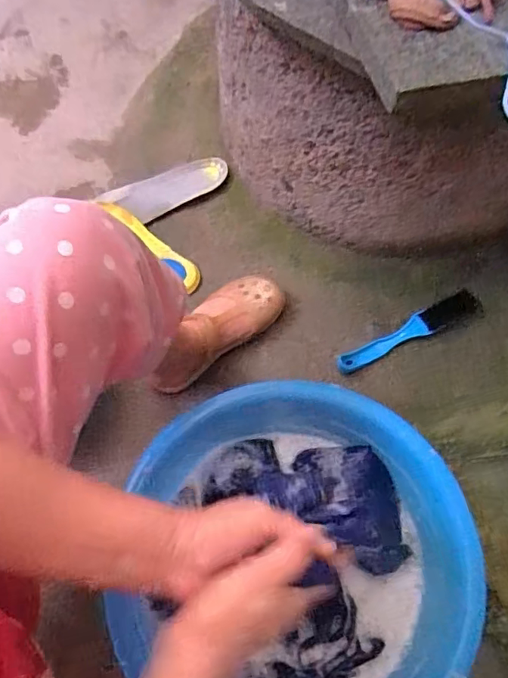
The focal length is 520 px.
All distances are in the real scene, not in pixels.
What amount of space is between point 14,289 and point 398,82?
0.373 metres

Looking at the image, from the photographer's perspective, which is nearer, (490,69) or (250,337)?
(490,69)

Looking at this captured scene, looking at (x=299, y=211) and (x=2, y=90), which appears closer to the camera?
(x=299, y=211)

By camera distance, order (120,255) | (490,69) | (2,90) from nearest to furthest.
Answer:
(120,255) < (490,69) < (2,90)

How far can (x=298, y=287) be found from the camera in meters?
0.843

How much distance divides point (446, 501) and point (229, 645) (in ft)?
1.257

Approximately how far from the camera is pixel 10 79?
1.103 meters

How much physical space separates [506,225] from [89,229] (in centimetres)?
63.0

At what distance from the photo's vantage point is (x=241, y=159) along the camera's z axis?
86.7cm

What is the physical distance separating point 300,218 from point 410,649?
611 mm

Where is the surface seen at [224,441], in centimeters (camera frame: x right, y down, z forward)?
(-3.7, 13.0, 64.8)

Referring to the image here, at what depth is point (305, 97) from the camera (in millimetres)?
669

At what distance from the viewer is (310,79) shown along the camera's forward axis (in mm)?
638

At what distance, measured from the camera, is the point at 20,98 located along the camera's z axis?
109.8 cm

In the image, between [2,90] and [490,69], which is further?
[2,90]

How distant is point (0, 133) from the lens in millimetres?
1058

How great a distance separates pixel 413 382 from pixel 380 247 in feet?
0.716

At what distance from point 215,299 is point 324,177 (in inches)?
9.17

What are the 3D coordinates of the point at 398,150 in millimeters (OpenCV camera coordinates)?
(182, -234, 668)

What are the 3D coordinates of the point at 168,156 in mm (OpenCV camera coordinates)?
(-162, -347, 1023)

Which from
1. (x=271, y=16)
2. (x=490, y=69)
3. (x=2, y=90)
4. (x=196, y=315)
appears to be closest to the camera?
(x=490, y=69)

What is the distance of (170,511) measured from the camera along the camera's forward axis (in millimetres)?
341

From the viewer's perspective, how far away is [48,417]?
36.1 centimetres
